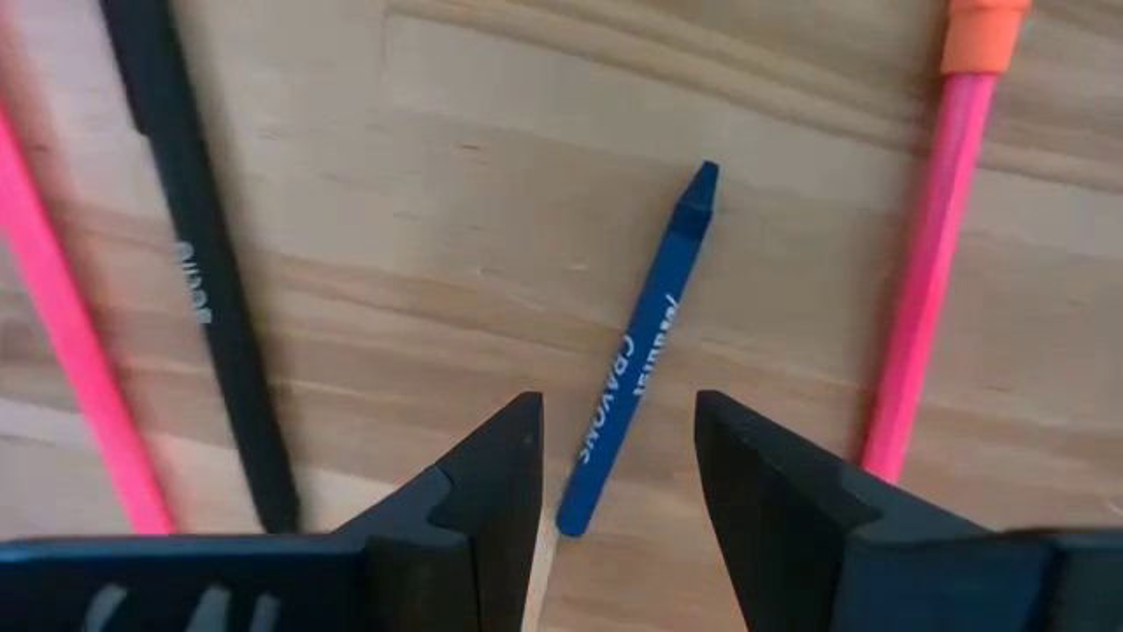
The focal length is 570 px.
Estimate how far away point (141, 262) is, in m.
0.126
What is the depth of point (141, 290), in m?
0.128
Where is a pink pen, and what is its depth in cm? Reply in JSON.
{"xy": [925, 248], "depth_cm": 11.3}
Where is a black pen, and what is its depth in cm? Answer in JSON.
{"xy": [190, 264], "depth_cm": 12.0}
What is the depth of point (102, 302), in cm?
12.9
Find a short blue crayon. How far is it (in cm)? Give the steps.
Location: (641, 362)
Endpoints: (568, 536), (712, 163)
Apparent span = √((712 - 568)² + (536 - 163)²) = 400 px
Real span ≈ 9.1 cm
Distance = focal length · real span / apparent span = 570 · 9.1 / 400 = 13.0 cm
